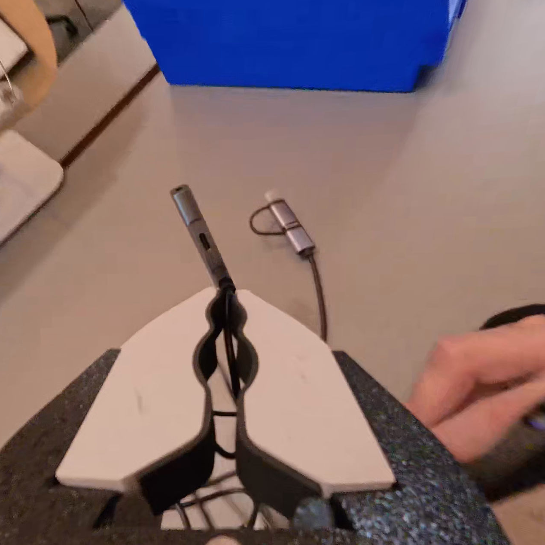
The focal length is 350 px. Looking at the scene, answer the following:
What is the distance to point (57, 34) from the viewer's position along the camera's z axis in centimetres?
217.3

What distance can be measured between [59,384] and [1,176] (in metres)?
0.29

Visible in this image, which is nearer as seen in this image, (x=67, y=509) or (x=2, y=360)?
(x=67, y=509)

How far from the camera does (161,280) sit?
0.29 metres

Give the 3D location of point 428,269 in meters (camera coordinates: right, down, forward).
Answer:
(0.105, 0.002, 0.261)

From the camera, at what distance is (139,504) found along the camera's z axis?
51 mm

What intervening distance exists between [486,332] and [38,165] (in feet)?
1.50

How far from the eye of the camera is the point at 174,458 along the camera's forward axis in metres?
0.06

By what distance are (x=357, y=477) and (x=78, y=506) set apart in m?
0.05

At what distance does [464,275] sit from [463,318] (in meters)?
0.03

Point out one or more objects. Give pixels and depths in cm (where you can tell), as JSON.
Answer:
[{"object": "grey table", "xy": [460, 200], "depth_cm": 28.7}, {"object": "slim grey USB hub", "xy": [199, 233], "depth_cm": 15.4}, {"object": "grey USB-C cable plug", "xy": [290, 229]}, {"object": "blue plastic bin", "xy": [295, 13], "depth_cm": 31.9}]

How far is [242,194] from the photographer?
0.32m

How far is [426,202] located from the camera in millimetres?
291

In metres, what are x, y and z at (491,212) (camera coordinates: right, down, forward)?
(0.150, -0.037, 0.278)

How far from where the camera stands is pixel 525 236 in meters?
0.26

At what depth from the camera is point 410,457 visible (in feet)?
0.22
